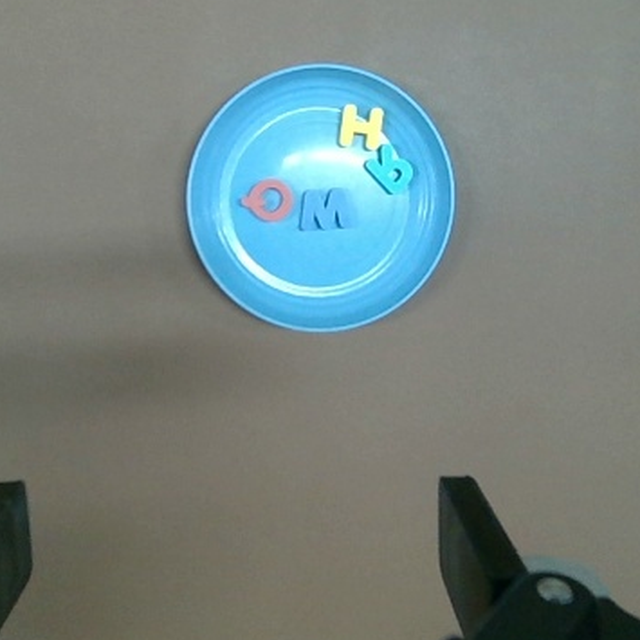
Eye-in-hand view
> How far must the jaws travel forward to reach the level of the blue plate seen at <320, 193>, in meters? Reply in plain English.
Along where the gripper points, the separation between its tips and the blue plate seen at <320, 193> is 0.380 m.
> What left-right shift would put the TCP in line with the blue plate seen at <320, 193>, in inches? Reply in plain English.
Measured sideways from the fingers, the position of the blue plate seen at <320, 193> is 1.7 in right.
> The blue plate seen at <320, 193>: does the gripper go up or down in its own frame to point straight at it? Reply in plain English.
For pointing at the blue plate seen at <320, 193>, the required vertical shift in the tool frame is up.
